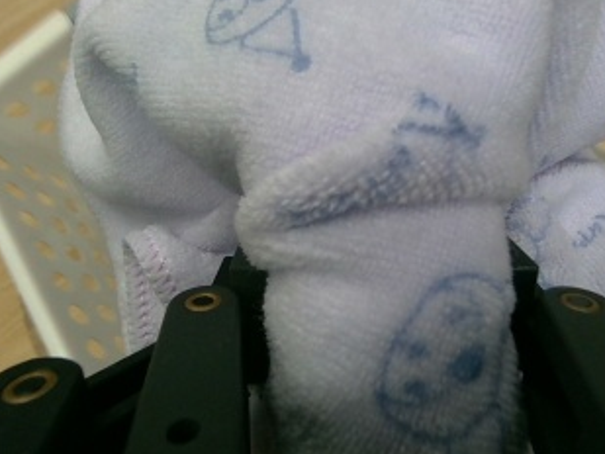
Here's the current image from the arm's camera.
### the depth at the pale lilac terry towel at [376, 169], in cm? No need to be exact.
About 6 cm.

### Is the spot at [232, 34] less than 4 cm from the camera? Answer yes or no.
No.

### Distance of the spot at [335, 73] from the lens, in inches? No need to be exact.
About 3 in.

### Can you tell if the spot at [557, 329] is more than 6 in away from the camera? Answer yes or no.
No.

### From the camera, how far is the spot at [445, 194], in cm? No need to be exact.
About 7 cm.

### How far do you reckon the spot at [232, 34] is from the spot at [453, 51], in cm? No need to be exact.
About 4 cm.

